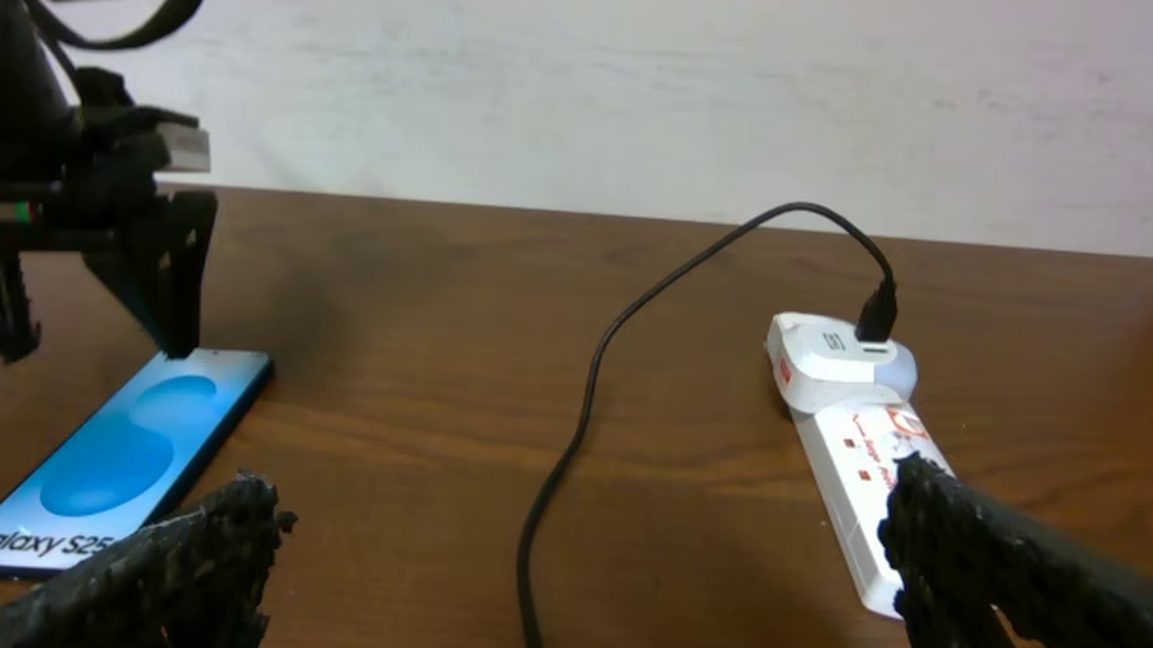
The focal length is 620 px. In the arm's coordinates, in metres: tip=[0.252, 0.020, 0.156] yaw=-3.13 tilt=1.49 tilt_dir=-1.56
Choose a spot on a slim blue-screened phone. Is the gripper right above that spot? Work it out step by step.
Slim blue-screened phone: pixel (116, 477)
Going straight down, the gripper lands: below the picture
Gap right in the picture ≈ -0.211 m
Gap up in the picture ≈ 0.149 m
Picture right, in the arm's axes = (cos(yaw), sin(yaw)) = (cos(-3.13), sin(-3.13)) = (-1.000, -0.012)
Picture up, in the arm's axes = (-sin(yaw), cos(yaw)) = (0.012, -1.000)
Move = gap right * picture right + gap up * picture up = -0.211 * (-1.000, -0.012) + 0.149 * (0.012, -1.000) = (0.213, -0.146) m
Target = tip + move = (0.252, 0.020) + (0.213, -0.146) = (0.465, -0.126) m
Length of the move = sqrt(0.213^2 + (-0.146)^2) = 0.258 m
Lined up (within 0.02 m)? 0.258 >= 0.02, so no
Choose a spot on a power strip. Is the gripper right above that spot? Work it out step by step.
Power strip: pixel (846, 379)
Going straight down, the gripper lands: below the picture
Gap right in the picture ≈ 0.149 m
Gap up in the picture ≈ 0.197 m
Picture right, in the arm's axes = (cos(yaw), sin(yaw)) = (cos(-3.13), sin(-3.13)) = (-1.000, -0.012)
Picture up, in the arm's axes = (-sin(yaw), cos(yaw)) = (0.012, -1.000)
Move = gap right * picture right + gap up * picture up = 0.149 * (-1.000, -0.012) + 0.197 * (0.012, -1.000) = (-0.147, -0.199) m
Target = tip + move = (0.252, 0.020) + (-0.147, -0.199) = (0.105, -0.179) m
Length of the move = sqrt((-0.147)^2 + (-0.199)^2) = 0.247 m
Lined up (within 0.02 m)? 0.247 >= 0.02, so no
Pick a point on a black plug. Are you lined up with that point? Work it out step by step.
Black plug: pixel (880, 310)
Going straight down, the gripper lands: below the picture
Gap right in the picture ≈ 0.170 m
Gap up in the picture ≈ 0.220 m
Picture right, in the arm's axes = (cos(yaw), sin(yaw)) = (cos(-3.13), sin(-3.13)) = (-1.000, -0.012)
Picture up, in the arm's axes = (-sin(yaw), cos(yaw)) = (0.012, -1.000)
Move = gap right * picture right + gap up * picture up = 0.170 * (-1.000, -0.012) + 0.220 * (0.012, -1.000) = (-0.167, -0.222) m
Target = tip + move = (0.252, 0.020) + (-0.167, -0.222) = (0.085, -0.202) m
Length of the move = sqrt((-0.167)^2 + (-0.222)^2) = 0.278 m
Lined up (within 0.02 m)? 0.278 >= 0.02, so no
